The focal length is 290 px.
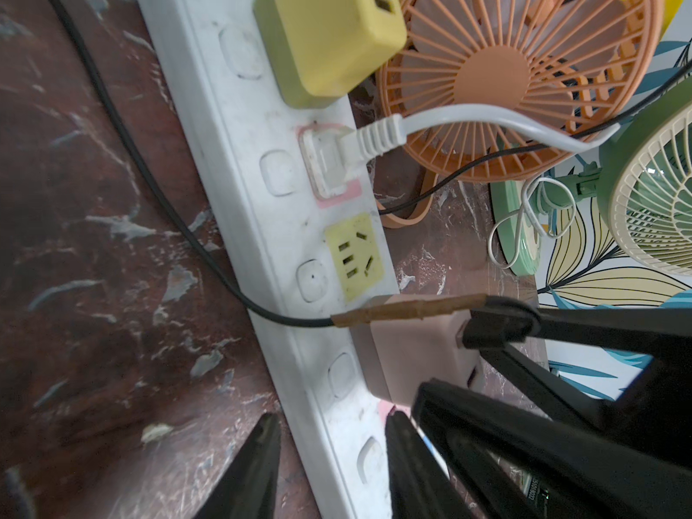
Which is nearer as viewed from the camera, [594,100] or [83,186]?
[83,186]

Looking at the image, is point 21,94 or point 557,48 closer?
point 21,94

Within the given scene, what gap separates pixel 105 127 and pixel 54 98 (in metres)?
0.01

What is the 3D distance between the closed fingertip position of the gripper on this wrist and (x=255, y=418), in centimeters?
5.0

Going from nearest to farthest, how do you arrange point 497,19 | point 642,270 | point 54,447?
point 54,447, point 497,19, point 642,270

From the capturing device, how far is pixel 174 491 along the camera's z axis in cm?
10.2

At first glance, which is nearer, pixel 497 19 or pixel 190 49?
pixel 190 49

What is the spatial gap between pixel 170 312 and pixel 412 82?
17.3 centimetres

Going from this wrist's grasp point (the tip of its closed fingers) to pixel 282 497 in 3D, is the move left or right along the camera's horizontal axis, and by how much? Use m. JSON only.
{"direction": "left", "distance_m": 0.025}

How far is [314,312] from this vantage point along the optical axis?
120 millimetres

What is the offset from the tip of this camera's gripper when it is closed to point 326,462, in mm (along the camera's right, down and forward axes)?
(-4, 30, 26)

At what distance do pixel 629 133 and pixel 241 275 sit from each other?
1.494 feet

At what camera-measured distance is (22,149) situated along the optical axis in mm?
81

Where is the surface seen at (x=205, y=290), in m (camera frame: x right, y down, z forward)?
(-0.058, 0.012, 0.117)

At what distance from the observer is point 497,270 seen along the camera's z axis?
1.341ft

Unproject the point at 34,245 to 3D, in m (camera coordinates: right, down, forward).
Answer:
(-0.092, -0.004, 0.081)

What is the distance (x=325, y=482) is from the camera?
0.418 ft

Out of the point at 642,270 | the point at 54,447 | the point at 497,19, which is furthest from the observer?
the point at 642,270

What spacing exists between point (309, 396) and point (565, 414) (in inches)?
3.97

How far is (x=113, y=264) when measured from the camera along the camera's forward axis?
0.10 m

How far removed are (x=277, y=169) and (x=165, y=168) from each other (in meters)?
0.04

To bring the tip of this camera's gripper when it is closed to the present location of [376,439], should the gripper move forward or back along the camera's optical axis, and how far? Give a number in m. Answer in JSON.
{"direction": "forward", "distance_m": 0.044}

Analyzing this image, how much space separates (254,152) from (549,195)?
1.643 ft

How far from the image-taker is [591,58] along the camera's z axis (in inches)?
6.04

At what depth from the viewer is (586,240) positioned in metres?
0.58

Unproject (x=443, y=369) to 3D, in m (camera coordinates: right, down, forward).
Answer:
(0.036, 0.038, 0.109)

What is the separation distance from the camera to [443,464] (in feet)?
0.59
